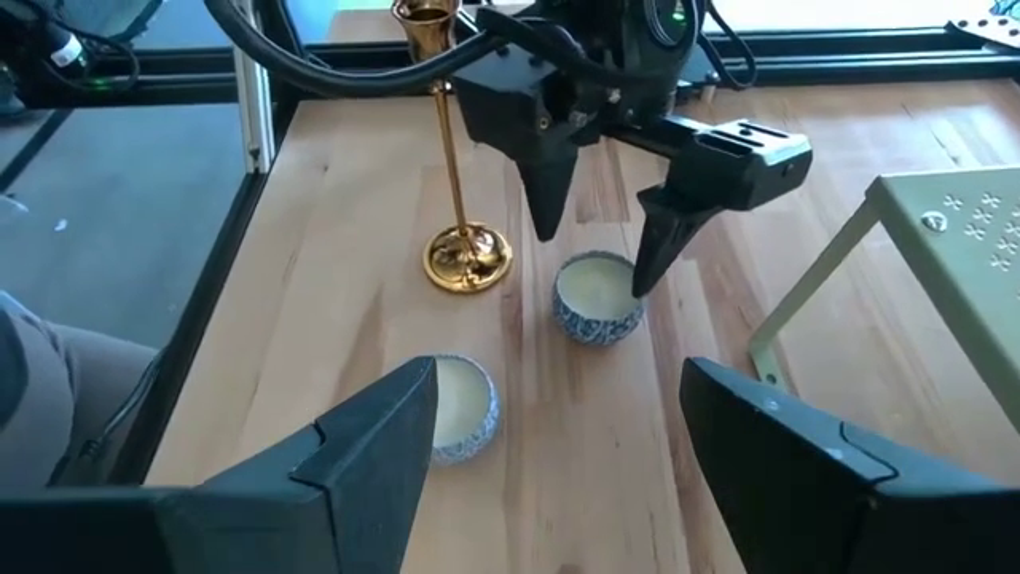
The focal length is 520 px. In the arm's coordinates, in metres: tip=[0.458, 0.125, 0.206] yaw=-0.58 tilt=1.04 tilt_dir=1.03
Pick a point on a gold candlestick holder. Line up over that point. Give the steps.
Gold candlestick holder: at (469, 254)
Where the gripper would land: (572, 573)
Gap right in the picture ≈ -0.064 m
Gap up in the picture ≈ 0.208 m
Picture right, in the arm's axes = (cos(yaw), sin(yaw)) = (cos(-0.58), sin(-0.58)) = (0.836, -0.548)
Picture up, in the arm's axes = (-sin(yaw), cos(yaw)) = (0.548, 0.836)
Move = gap right × picture right + gap up × picture up = -0.064 × (0.836, -0.548) + 0.208 × (0.548, 0.836) = (0.060, 0.209) m
Target = tip + move = (0.458, 0.125) + (0.060, 0.209) = (0.518, 0.334) m
Length of the move = √(0.060² + 0.209²) = 0.217 m
Already lined up (within 0.02 m)? 0.217 ≥ 0.02, so no
